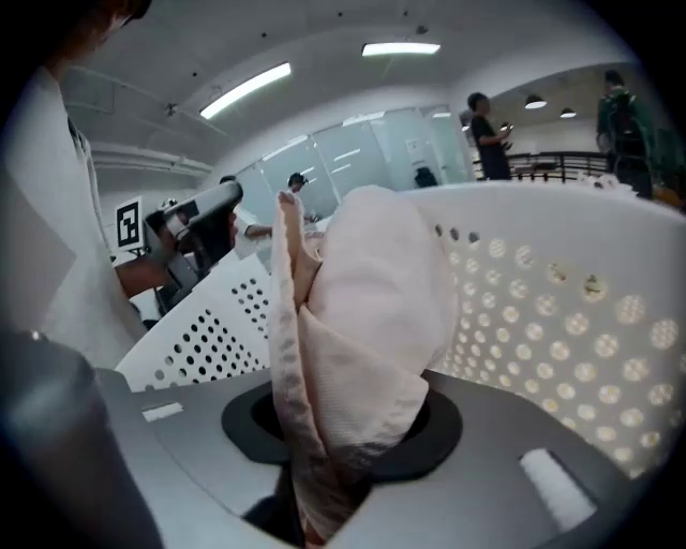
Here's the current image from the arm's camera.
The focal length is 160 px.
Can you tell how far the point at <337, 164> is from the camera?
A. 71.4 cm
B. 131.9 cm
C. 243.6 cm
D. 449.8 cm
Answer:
C.
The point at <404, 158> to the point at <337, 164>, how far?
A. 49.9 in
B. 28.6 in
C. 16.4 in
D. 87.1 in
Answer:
A.
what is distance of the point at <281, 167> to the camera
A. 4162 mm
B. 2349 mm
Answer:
B.
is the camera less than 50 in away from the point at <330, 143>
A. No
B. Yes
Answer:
A.
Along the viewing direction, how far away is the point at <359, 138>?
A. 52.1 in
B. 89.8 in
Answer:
B.
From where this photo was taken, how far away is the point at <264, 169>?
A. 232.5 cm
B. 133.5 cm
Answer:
A.
